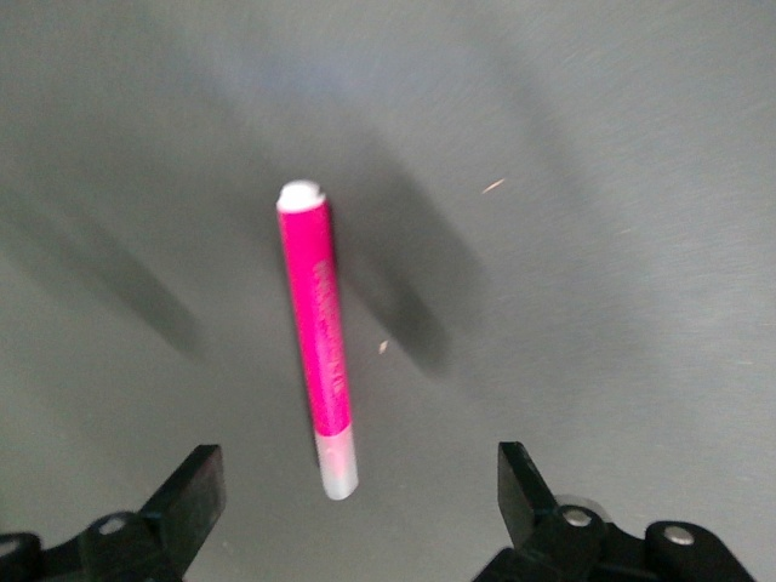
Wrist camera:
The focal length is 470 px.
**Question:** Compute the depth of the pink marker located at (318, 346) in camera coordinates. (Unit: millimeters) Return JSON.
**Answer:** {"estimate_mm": 164}

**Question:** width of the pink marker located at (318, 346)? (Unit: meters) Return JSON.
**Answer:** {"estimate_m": 0.016}

